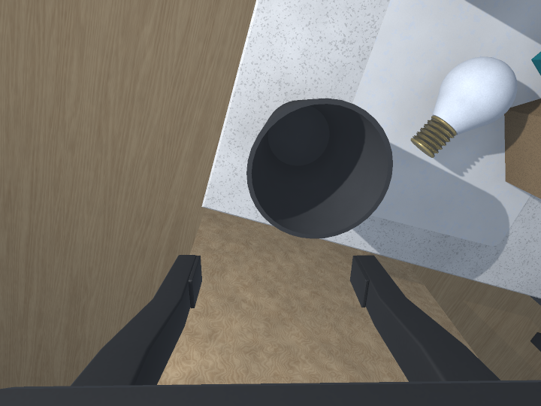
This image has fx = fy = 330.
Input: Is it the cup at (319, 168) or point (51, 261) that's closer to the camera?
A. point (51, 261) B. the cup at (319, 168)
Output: B
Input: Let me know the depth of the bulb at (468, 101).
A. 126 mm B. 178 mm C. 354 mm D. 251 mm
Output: D
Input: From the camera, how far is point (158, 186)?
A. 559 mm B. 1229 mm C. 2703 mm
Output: B
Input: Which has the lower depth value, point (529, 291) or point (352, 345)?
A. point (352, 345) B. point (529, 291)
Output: B
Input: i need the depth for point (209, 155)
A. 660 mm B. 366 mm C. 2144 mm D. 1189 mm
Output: D
